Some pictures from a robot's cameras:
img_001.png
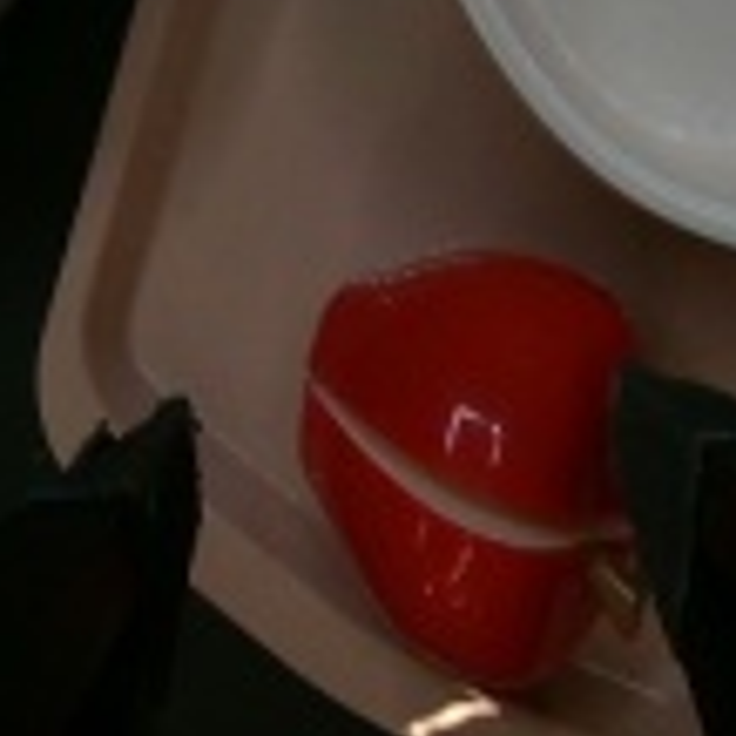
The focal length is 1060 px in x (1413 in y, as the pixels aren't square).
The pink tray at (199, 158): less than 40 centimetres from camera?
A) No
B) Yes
B
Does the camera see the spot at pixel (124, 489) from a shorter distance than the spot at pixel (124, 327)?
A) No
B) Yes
B
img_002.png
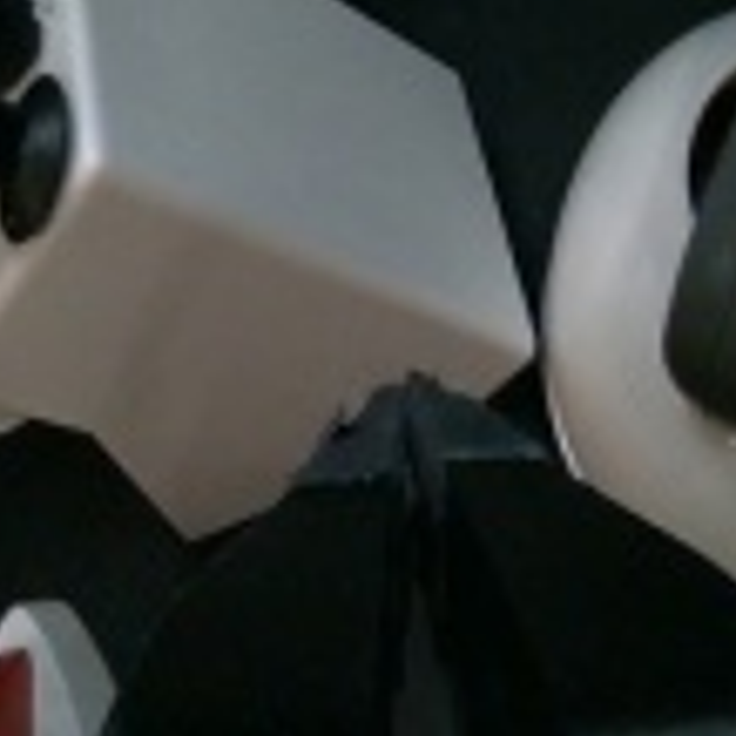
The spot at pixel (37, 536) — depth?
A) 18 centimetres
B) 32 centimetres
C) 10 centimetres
B
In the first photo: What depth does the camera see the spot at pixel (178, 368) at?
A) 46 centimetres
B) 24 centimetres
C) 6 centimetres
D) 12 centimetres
B
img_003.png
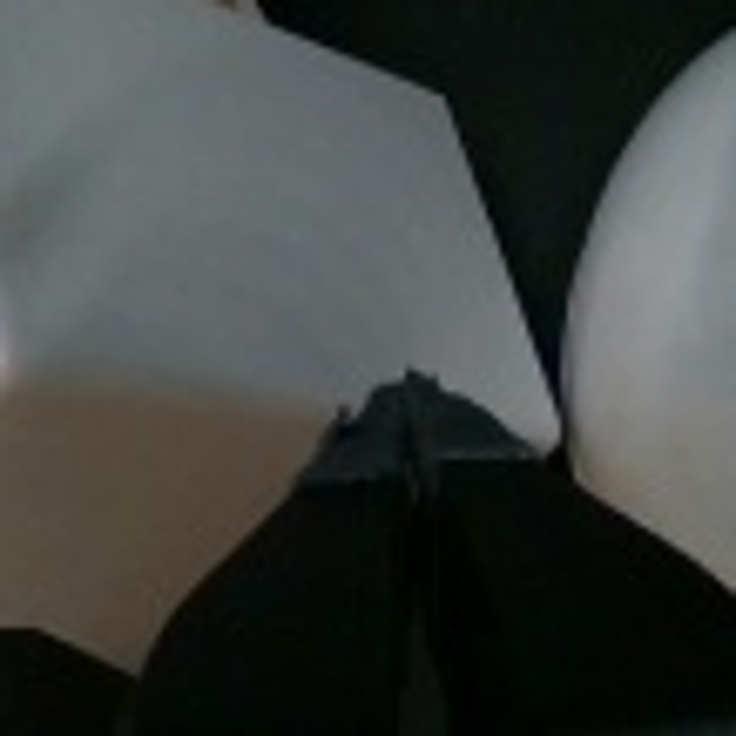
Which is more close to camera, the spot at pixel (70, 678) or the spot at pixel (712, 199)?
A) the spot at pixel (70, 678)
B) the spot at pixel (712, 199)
B
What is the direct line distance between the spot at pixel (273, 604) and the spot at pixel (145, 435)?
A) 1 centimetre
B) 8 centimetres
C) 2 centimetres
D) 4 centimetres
B
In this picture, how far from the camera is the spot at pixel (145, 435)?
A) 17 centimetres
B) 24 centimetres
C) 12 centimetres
A
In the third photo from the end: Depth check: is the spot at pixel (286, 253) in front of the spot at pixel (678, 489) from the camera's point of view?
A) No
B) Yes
A
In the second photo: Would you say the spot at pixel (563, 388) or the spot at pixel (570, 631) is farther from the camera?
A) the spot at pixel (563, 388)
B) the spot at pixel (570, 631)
A
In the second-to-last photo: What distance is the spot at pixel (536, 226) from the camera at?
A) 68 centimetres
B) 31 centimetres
B
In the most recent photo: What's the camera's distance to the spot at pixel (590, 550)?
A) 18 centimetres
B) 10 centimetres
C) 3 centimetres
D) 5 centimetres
B
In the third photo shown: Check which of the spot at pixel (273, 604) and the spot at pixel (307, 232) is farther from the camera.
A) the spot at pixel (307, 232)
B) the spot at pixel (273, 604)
A
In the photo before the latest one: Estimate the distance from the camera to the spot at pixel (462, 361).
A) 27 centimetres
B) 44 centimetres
A
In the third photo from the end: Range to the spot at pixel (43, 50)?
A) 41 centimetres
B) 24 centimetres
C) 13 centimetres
B
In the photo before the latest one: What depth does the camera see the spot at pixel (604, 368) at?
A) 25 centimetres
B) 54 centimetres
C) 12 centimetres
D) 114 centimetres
A
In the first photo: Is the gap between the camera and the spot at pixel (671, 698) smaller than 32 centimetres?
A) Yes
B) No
A
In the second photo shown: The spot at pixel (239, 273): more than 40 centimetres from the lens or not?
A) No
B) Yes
A
